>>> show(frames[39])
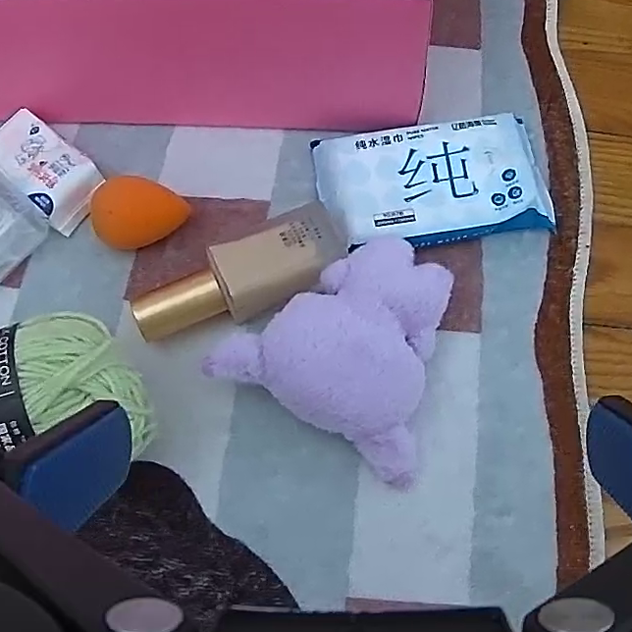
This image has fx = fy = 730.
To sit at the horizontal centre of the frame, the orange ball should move right.
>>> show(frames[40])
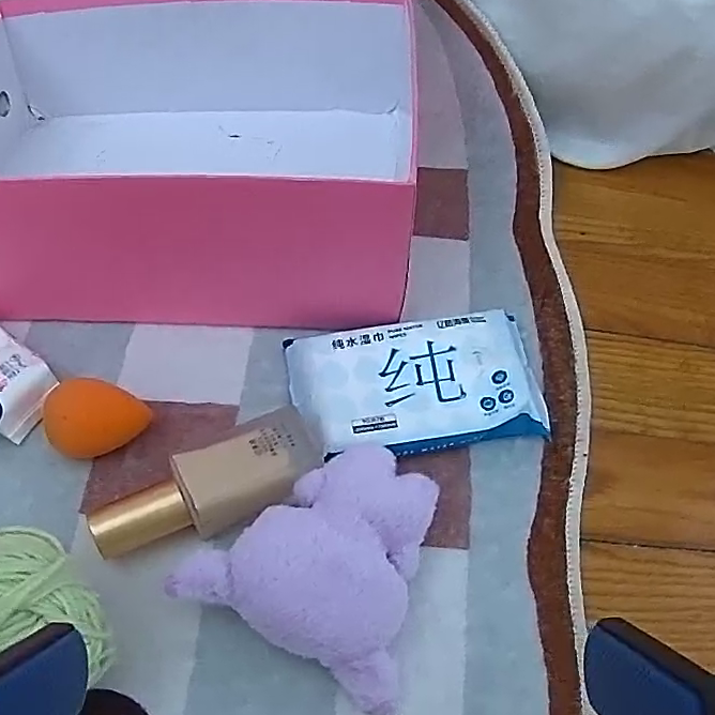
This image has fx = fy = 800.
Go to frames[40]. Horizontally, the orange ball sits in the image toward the left.
